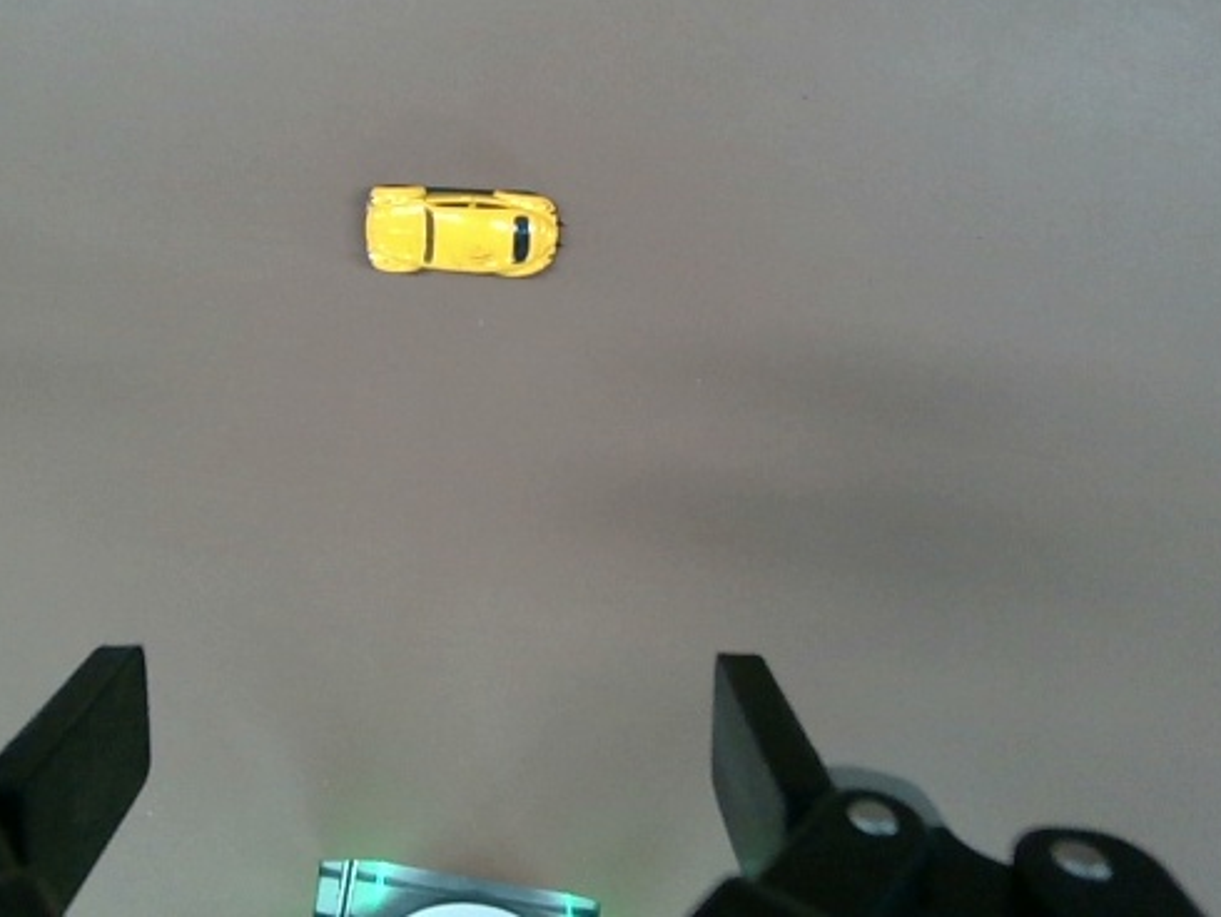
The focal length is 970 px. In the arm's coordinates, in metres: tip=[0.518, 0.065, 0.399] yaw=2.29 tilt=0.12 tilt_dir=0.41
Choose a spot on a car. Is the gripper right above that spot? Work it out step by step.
Car: pixel (464, 237)
Where the gripper would land: (499, 276)
Offset right in the image ≈ -0.019 m
Offset up in the image ≈ 0.023 m
Image right, in the arm's axes = (cos(yaw), sin(yaw)) = (cos(2.29), sin(2.29)) = (-0.659, 0.752)
Image up, in the arm's axes = (-sin(yaw), cos(yaw)) = (-0.752, -0.659)
Move = offset right · image right + offset up · image up = -0.019 · (-0.659, 0.752) + 0.023 · (-0.752, -0.659) = (-0.005, -0.029) m
Target = tip + move = (0.518, 0.065) + (-0.005, -0.029) = (0.513, 0.036) m
Length of the move = √((-0.005)² + (-0.029)²) = 0.029 m
Lined up (within 0.02 m)? 0.029 ≥ 0.02, so no
